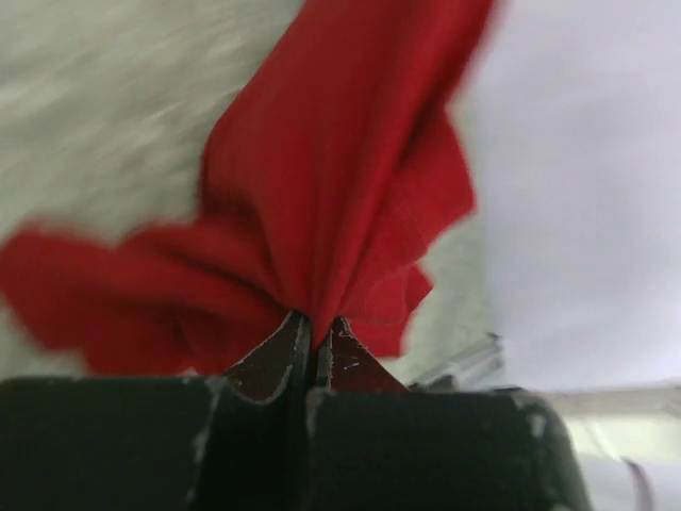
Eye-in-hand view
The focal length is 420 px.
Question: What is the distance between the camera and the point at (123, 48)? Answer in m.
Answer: Looks like 0.300 meters.

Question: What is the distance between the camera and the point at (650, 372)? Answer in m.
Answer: Looks like 0.621 meters.

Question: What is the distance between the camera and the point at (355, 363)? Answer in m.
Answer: Looks like 0.087 meters.

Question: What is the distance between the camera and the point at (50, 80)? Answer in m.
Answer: Looks like 0.266 meters.

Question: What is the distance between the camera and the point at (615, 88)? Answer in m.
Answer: Looks like 0.615 meters.

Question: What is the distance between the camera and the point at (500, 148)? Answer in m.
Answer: Looks like 0.734 meters.

